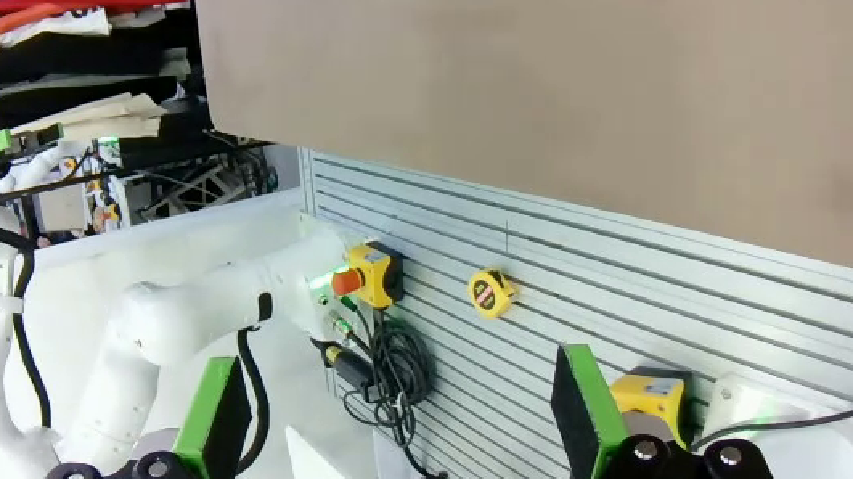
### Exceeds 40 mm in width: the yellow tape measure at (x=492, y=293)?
Yes

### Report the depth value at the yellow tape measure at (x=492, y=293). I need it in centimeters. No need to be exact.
71 cm

